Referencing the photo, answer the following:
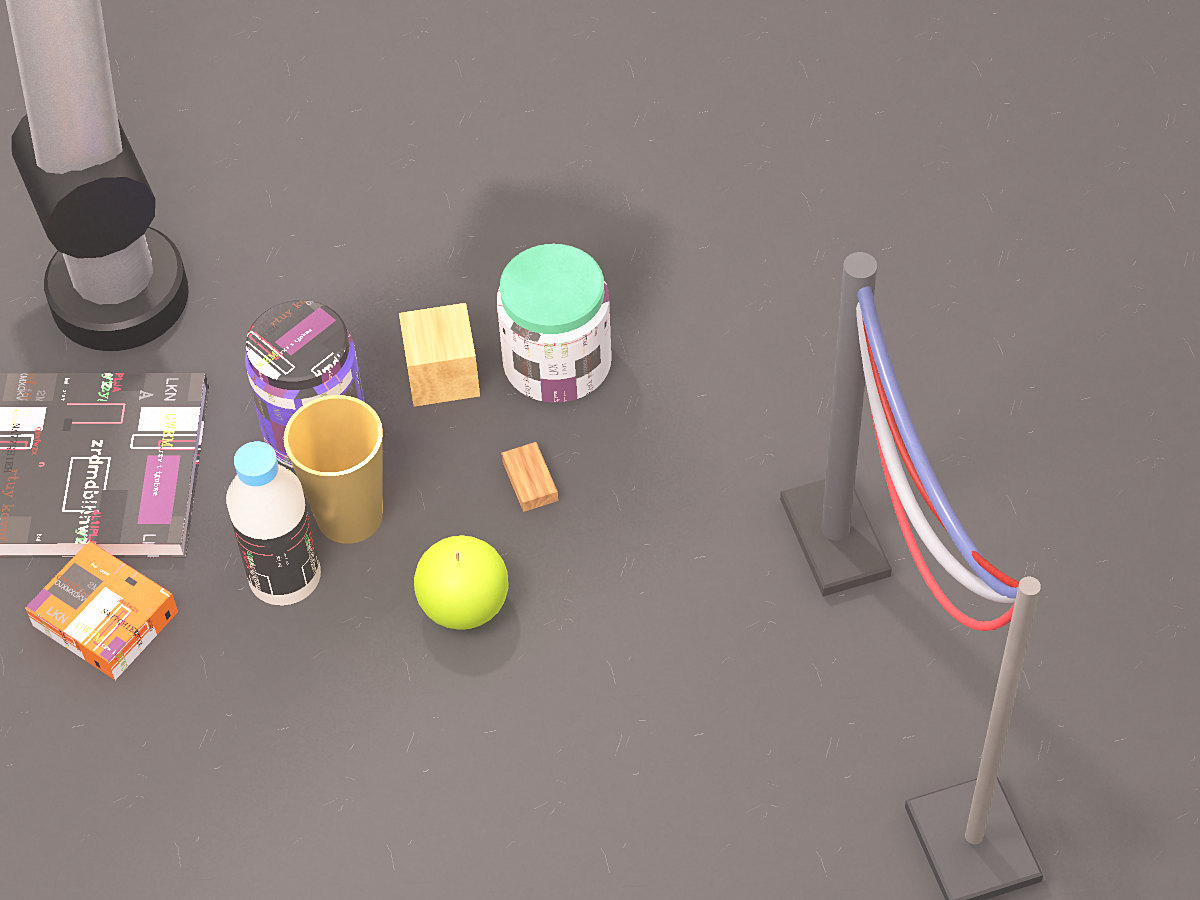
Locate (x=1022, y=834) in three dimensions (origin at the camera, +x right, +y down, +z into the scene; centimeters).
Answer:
(29.5, 26.9, 171.1)

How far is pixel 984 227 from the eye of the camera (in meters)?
2.042

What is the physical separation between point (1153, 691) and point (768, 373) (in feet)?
1.309

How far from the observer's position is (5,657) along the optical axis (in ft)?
6.014

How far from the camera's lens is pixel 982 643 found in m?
1.816

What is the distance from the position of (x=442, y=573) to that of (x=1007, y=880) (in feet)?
1.504

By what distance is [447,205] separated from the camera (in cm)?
207.2

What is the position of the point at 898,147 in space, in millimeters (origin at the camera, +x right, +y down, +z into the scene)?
(255, -259, 2095)

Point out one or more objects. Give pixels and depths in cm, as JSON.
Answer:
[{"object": "block", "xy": [529, 476], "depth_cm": 189.5}, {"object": "cup", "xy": [339, 447], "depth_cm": 186.8}]

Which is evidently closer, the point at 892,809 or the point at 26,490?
the point at 892,809

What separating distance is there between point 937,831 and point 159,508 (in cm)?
63.8

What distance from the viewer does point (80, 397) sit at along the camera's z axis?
76.52 inches

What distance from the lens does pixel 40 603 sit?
1826 mm

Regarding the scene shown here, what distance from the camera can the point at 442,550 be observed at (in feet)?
5.912

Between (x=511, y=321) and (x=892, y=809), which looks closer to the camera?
(x=892, y=809)

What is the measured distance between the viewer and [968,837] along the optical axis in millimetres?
1704

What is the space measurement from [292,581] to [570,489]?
9.07 inches
